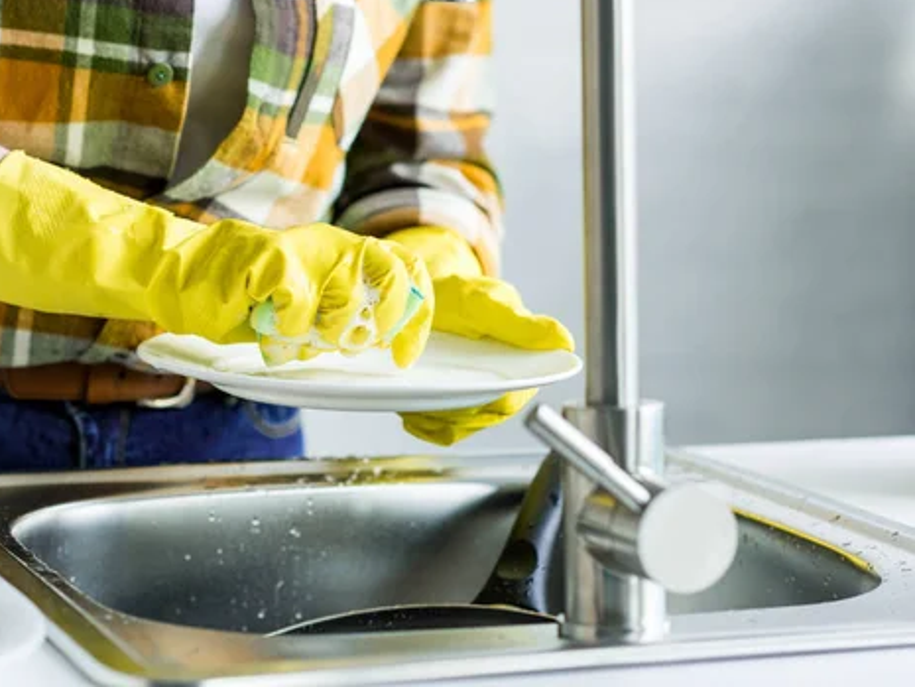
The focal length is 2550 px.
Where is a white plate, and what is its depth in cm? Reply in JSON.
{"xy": [366, 373], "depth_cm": 142.2}
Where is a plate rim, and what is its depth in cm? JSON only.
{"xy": [337, 388], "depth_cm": 131.6}
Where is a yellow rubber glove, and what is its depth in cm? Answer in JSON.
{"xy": [182, 266], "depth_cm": 137.4}
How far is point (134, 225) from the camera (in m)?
1.405
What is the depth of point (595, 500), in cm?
113.1
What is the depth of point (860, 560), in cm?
132.2
